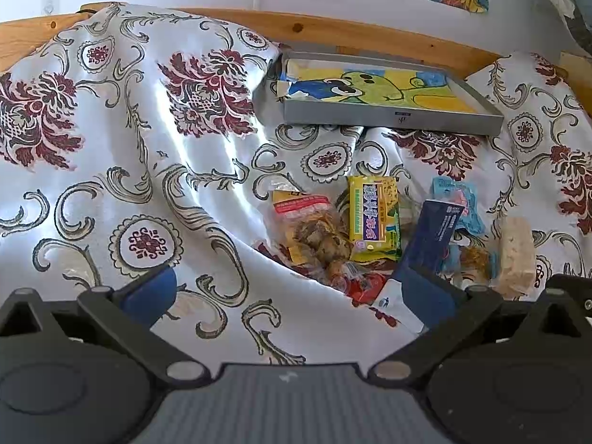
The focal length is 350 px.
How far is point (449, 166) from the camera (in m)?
0.445
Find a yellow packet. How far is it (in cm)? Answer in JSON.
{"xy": [373, 218], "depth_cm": 35.3}
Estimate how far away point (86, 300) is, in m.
0.081
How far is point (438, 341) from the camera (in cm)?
6.6
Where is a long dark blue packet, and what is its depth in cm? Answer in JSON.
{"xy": [432, 237], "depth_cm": 30.9}
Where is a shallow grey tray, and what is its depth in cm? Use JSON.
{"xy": [392, 121], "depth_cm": 48.3}
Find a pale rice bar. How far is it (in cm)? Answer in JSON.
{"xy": [518, 257], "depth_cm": 27.6}
